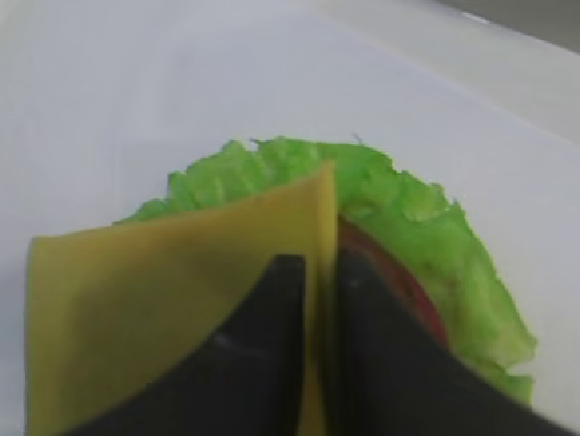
**Question:** depth of point (328, 103)
**Answer:** About 19.4 cm.

**Question:** Let me check the distance from point (579, 8) to point (369, 44).
**Answer:** About 5.9 cm.

**Question:** Give the depth of point (579, 8) relative to the camera.
**Answer:** About 16.3 cm.

**Question:** What's the depth to point (79, 36)?
**Answer:** About 22.3 cm.

**Question:** Between point (422, 4) and point (472, 345), which is at greater depth?
**Answer:** Point (422, 4).

**Question:** Can you tell how far point (485, 39) is from the camera?
**Answer:** About 18.4 cm.

